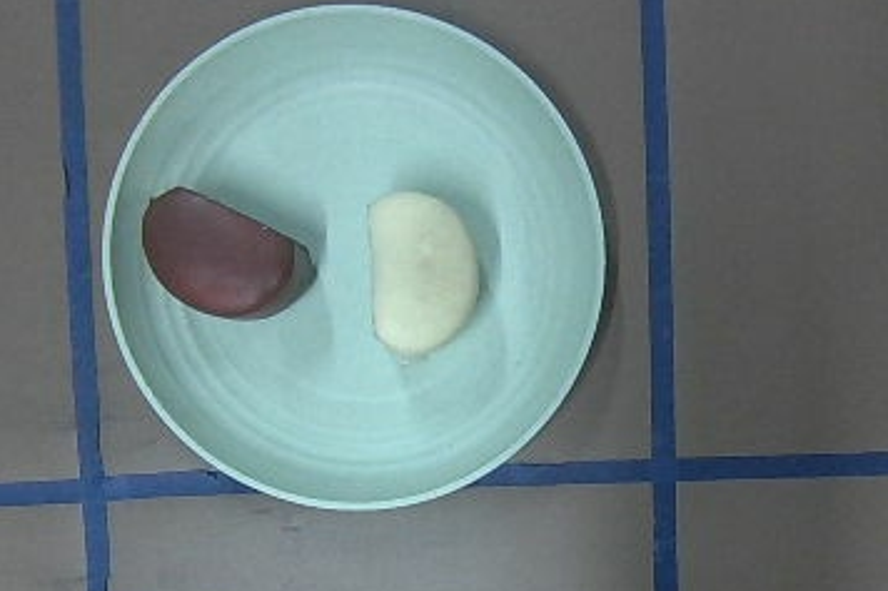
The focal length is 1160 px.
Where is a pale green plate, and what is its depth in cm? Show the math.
Location: (325, 108)
Opposite edges: (354, 6), (354, 507)
Apparent size = 507 - 6 = 501 px
Real size ≈ 19.9 cm
Distance = focal length * real size / apparent size = 1160 * 19.9 / 501 = 46.1 cm
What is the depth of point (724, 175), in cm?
48.4
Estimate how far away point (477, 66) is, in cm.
46.2
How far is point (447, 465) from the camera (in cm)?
47.6
